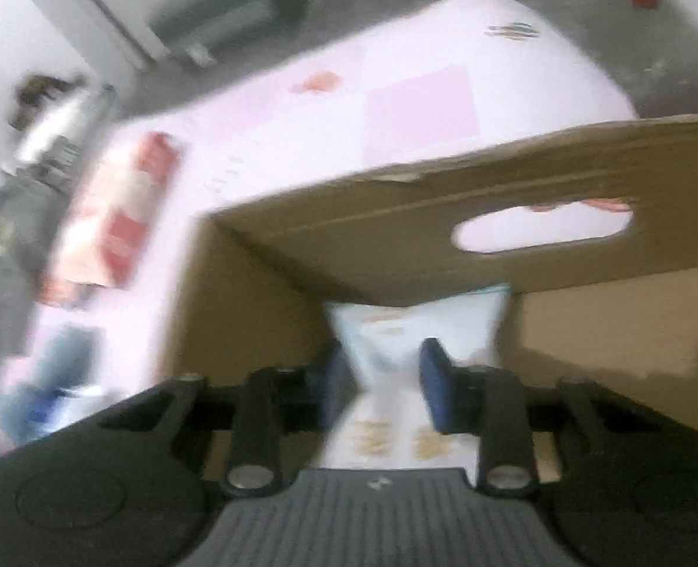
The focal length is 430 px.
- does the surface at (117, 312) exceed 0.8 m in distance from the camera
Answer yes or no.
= no
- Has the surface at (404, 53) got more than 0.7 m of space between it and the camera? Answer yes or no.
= no
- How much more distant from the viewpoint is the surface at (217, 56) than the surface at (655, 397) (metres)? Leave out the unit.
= 1.558
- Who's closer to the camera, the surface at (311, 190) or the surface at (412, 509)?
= surface at (412, 509)
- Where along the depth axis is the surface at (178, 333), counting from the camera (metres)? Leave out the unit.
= 0.165
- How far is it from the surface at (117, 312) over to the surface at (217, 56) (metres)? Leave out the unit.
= 1.732
